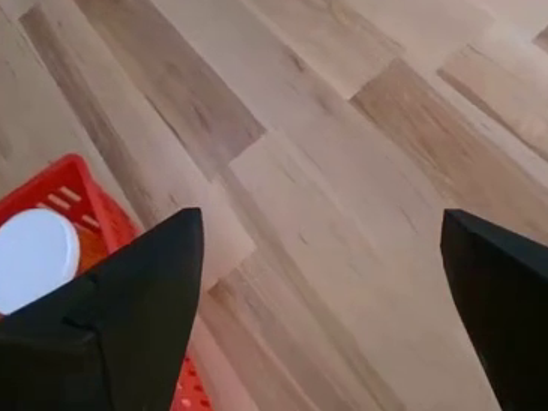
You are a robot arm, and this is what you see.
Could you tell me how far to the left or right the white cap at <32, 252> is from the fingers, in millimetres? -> Left 118 mm.
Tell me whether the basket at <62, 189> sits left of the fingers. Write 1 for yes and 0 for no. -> 1
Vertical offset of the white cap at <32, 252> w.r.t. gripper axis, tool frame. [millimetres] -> Down 60 mm.
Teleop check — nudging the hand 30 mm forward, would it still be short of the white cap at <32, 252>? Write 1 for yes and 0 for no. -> 1
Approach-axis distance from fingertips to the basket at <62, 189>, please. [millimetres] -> 123 mm.
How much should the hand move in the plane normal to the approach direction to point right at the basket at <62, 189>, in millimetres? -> Left 122 mm, down 52 mm.
